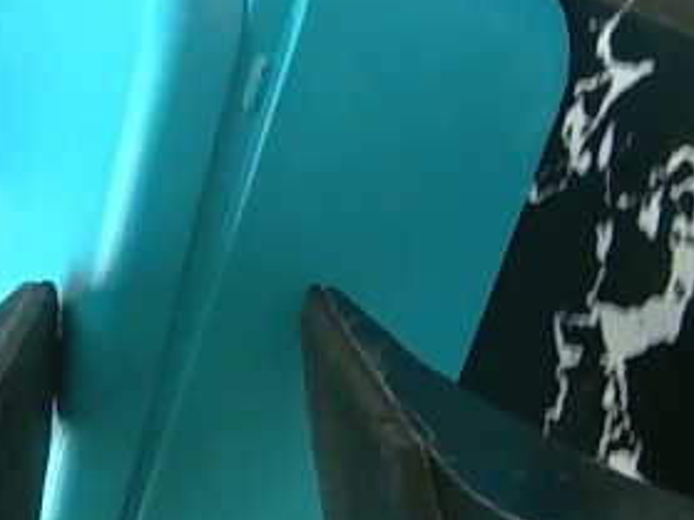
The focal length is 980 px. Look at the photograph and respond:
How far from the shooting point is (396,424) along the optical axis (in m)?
0.093

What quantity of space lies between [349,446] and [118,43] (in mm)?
67

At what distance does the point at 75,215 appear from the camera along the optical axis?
0.143 m

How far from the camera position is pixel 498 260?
16.4 cm

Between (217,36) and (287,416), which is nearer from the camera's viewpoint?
(217,36)

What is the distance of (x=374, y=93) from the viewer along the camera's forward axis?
14.1 cm

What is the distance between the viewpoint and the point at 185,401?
0.140 metres

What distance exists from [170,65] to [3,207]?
69mm

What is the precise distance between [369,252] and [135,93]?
0.043 metres

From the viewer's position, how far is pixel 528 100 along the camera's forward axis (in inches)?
6.20

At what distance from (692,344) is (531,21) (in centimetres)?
5.4

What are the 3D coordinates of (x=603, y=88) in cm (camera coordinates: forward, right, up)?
(15.9, 4.0, 2.7)

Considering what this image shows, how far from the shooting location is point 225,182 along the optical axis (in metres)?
0.135

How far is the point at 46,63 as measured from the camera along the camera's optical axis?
0.166 metres

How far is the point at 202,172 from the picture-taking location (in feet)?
0.436

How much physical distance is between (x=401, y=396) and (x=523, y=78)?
0.073 metres

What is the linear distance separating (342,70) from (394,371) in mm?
49

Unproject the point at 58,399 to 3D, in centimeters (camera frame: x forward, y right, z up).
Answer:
(13.7, -4.1, -2.0)

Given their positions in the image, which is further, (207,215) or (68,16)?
(68,16)

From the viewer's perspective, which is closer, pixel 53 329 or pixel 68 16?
pixel 53 329

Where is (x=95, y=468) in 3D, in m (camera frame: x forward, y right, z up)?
(0.137, -0.036, -0.030)
